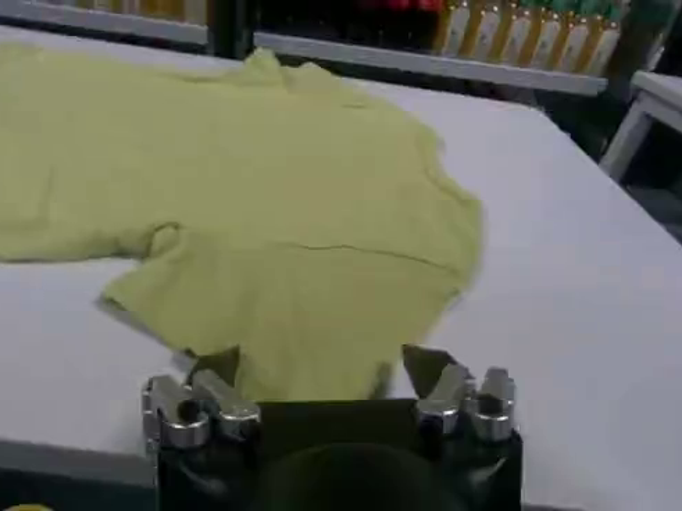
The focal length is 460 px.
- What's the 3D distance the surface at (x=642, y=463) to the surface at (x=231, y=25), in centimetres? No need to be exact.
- about 106 cm
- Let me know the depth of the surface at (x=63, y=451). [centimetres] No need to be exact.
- about 18 cm
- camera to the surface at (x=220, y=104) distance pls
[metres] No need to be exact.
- about 0.48 m
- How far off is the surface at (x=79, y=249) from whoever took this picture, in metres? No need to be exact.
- about 0.27 m
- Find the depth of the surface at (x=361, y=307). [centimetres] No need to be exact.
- about 28 cm
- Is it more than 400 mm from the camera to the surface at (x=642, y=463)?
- no
